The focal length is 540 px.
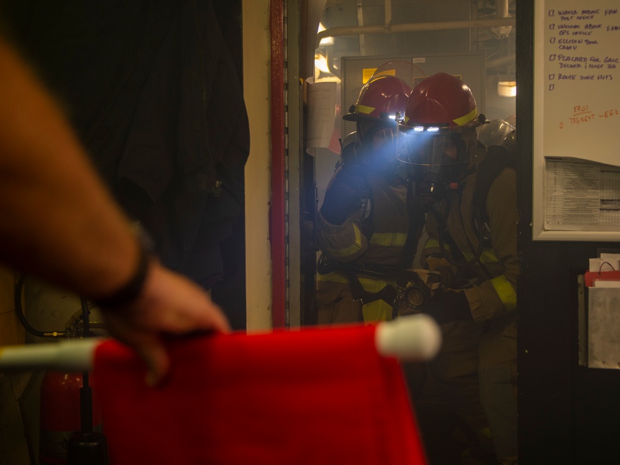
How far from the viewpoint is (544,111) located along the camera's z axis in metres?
2.05

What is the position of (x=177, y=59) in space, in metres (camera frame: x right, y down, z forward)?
(-0.46, -0.59, 1.86)

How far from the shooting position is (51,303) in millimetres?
2319

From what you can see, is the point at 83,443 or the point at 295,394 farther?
the point at 83,443

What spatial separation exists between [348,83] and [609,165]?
329cm

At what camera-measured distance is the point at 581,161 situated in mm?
2064

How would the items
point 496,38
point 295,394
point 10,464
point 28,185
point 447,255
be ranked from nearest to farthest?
1. point 28,185
2. point 295,394
3. point 10,464
4. point 447,255
5. point 496,38

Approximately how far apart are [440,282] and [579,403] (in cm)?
166

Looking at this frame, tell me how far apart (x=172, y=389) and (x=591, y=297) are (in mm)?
1886

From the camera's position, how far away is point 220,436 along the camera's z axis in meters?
0.59

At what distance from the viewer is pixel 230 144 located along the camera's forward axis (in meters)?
1.99

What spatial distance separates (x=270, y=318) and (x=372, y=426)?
204 centimetres

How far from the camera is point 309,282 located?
3.13 meters

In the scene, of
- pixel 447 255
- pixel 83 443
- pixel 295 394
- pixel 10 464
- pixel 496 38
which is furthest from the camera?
pixel 496 38

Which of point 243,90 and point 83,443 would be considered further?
point 243,90

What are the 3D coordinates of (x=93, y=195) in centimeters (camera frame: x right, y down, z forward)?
(-18, -3, 46)

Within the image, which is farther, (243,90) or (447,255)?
(447,255)

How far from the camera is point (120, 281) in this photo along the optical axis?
486 mm

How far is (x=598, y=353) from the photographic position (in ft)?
6.66

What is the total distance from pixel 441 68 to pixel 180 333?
4.86 metres

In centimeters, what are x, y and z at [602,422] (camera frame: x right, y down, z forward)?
(112, 73, 208)

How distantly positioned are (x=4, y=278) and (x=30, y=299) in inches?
5.6

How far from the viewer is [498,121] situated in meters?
4.42
